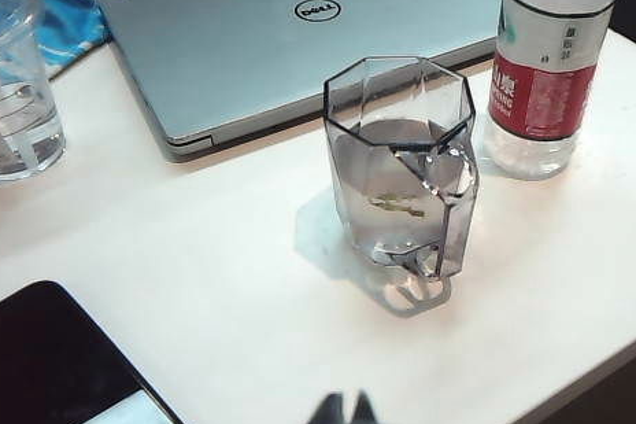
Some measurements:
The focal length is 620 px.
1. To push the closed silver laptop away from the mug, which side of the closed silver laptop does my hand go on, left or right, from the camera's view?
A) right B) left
A
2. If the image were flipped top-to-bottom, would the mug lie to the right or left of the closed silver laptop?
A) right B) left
A
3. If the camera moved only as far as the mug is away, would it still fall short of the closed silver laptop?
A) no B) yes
B
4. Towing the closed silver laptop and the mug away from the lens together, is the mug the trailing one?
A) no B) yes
B
